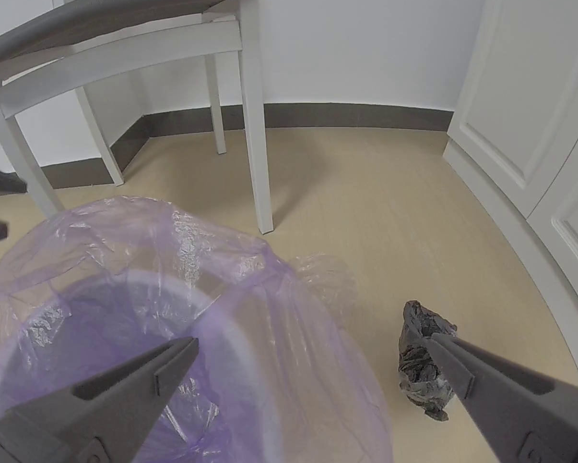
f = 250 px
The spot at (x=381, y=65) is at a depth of 69.5 cm.
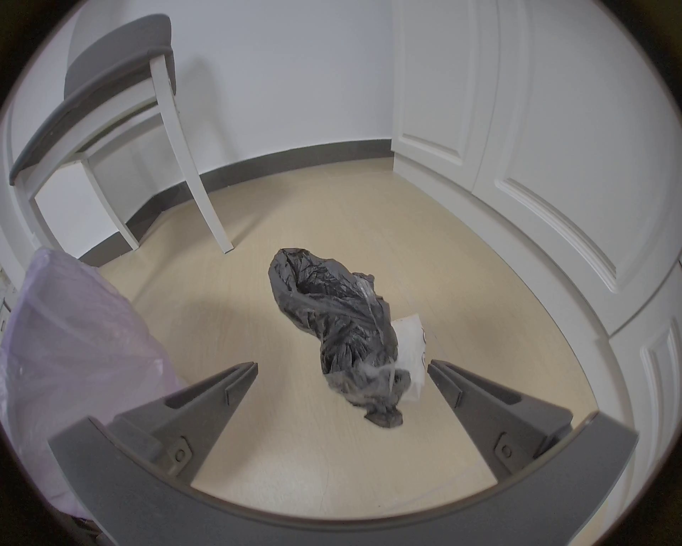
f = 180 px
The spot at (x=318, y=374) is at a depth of 21.5 cm.
